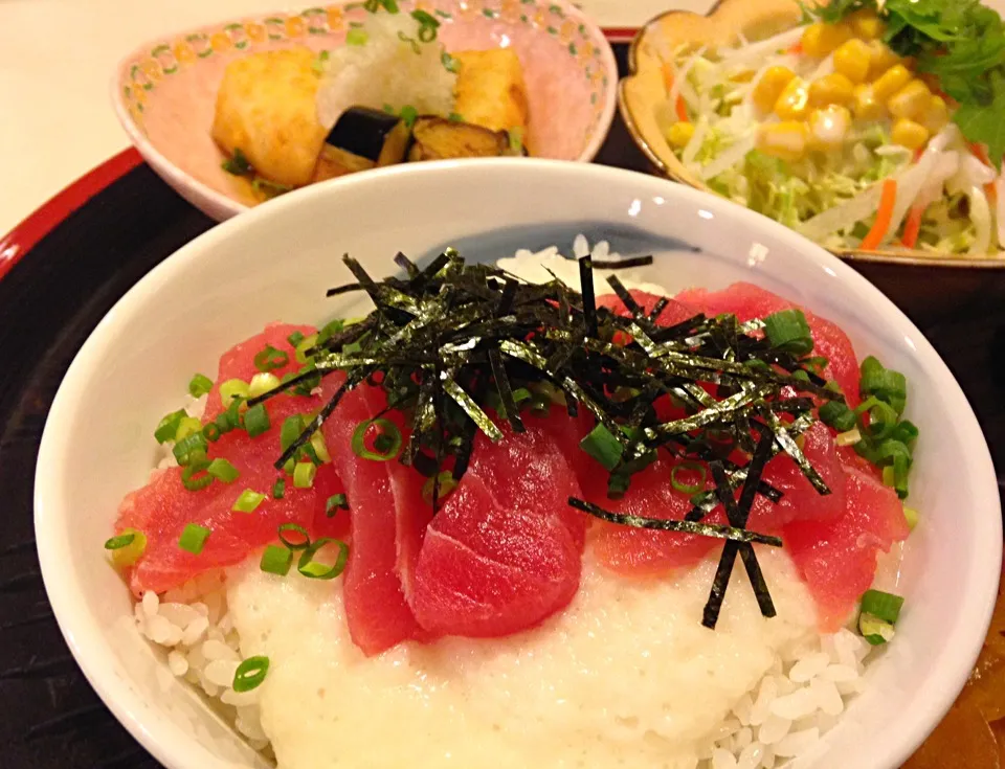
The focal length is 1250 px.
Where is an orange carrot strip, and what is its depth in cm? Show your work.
Pixel: (881, 217)
Opposite edges: (869, 250), (895, 179)
Apparent span = √((895 − 869)² + (250 − 179)²) = 76 px
Physical span ≈ 1.8 cm
Distance = focal length × physical span ÷ apparent span = 1250 × 1.8 ÷ 76 = 29.6 cm
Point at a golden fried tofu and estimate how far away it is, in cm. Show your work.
Pixel: (271, 114)
Opposite edges: (261, 53), (284, 183)
Apparent span = √((284 − 261)² + (183 − 53)²) = 132 px
Physical span ≈ 3.2 cm
Distance = focal length × physical span ÷ apparent span = 1250 × 3.2 ÷ 132 = 30.3 cm
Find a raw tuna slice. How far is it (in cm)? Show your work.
Pixel: (367, 529)
Opposite edges: (338, 375), (384, 649)
Apparent span = √((384 − 338)² + (649 − 375)²) = 278 px
Physical span ≈ 4.3 cm
Distance = focal length × physical span ÷ apparent span = 1250 × 4.3 ÷ 278 = 19.3 cm
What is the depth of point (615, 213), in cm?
24.4
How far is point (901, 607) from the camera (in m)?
0.20
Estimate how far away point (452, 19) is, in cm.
34.9
